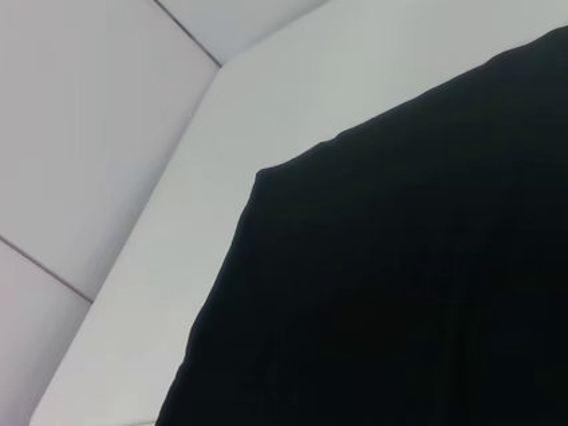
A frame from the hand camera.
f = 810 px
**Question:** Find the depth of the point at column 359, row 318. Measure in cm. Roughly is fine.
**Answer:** 56 centimeters

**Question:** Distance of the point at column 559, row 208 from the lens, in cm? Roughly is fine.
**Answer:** 49 centimeters

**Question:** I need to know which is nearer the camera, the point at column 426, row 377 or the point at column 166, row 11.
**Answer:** The point at column 426, row 377

